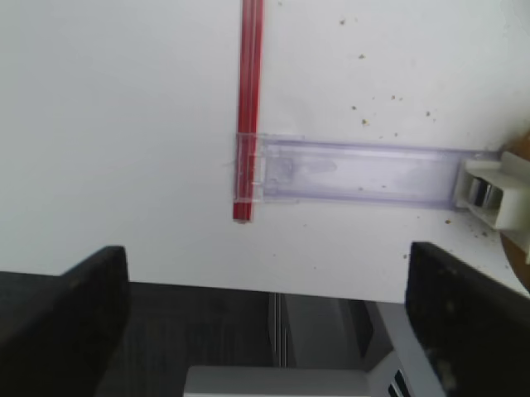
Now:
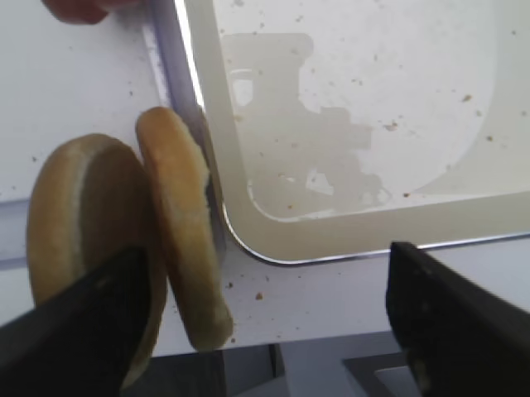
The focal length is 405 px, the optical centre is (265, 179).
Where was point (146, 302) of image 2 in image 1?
on the gripper
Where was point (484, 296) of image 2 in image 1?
on the gripper
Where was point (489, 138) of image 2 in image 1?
out of view
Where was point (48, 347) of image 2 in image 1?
on the gripper
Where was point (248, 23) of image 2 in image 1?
out of view
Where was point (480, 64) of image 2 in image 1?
out of view
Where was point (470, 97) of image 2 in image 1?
out of view
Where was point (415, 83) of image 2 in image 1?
out of view
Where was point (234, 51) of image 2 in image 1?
out of view
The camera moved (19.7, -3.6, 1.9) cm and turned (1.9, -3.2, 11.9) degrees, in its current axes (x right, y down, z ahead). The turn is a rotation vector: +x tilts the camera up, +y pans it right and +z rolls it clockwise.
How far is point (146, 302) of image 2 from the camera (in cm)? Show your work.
In image 1: it moves with the camera, so can't triangulate
Depth: about 11.8 cm
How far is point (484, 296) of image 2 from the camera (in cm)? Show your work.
In image 1: it moves with the camera, so can't triangulate
Depth: about 8.6 cm
